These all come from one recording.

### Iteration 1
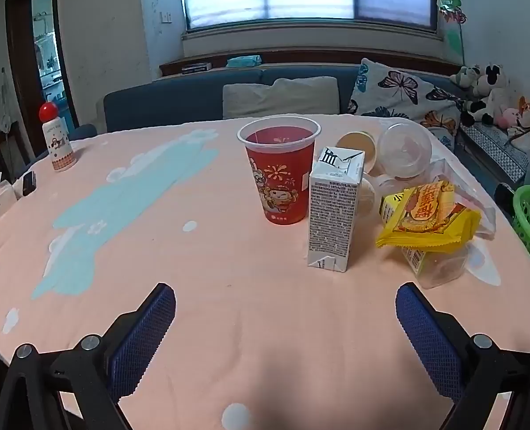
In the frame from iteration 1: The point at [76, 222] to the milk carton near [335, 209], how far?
41.7 cm


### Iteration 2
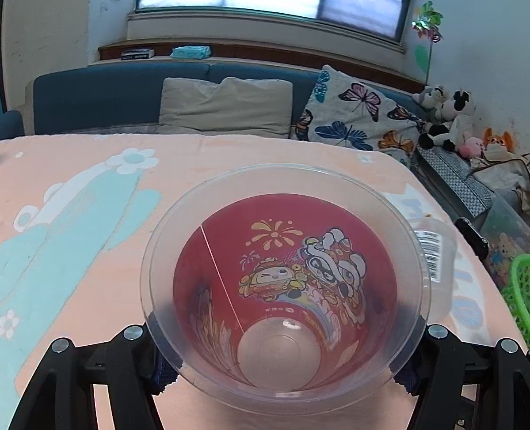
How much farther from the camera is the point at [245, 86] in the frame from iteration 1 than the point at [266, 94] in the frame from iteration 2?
19.7 cm


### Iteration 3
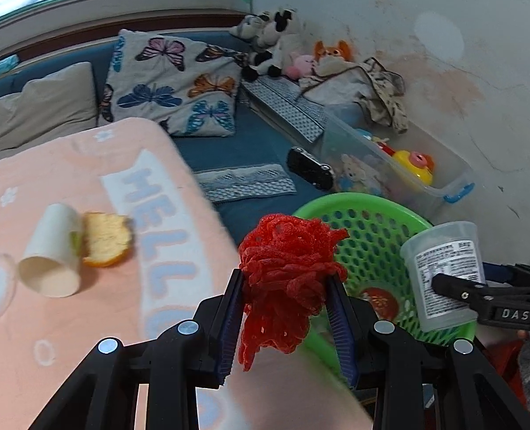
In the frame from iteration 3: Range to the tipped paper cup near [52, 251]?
19.3 cm

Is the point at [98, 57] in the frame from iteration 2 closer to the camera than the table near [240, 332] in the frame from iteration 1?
No

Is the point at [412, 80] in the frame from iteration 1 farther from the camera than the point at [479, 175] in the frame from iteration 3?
Yes

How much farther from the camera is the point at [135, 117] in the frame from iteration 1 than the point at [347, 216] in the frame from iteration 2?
135.9 cm

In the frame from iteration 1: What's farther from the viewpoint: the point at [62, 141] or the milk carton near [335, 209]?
The point at [62, 141]

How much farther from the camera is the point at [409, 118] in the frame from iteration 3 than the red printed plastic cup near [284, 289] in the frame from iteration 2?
67.3 cm

